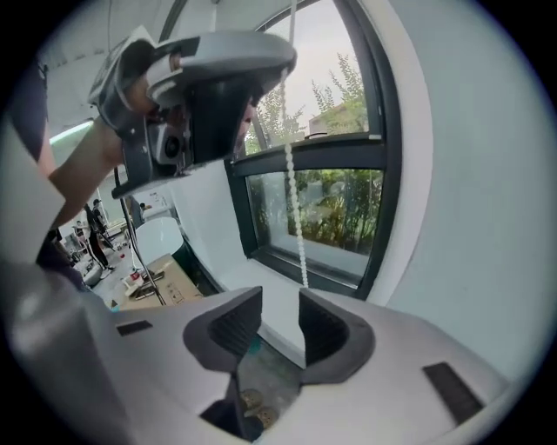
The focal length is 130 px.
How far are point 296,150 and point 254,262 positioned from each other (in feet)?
2.382

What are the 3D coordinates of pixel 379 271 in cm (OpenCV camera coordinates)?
(30.2, 14.7, 33.4)

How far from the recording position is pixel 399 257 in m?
0.281

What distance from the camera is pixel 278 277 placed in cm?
72.5

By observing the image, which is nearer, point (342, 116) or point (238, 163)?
point (342, 116)

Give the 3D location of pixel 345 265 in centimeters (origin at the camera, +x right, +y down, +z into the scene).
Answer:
(36.9, 23.9, 68.9)

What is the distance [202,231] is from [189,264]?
2.435 feet

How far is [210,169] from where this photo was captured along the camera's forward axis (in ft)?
2.030

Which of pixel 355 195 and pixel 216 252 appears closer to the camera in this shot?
pixel 355 195

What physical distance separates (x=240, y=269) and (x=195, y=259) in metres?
0.618

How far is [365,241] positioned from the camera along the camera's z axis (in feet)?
1.863

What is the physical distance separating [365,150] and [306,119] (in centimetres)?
39.4

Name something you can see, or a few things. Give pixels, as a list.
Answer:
- chain [291, 191]

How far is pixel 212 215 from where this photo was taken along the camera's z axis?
2.267ft

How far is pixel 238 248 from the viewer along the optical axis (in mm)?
857

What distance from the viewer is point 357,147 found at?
0.303 metres

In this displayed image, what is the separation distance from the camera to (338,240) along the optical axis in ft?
2.199
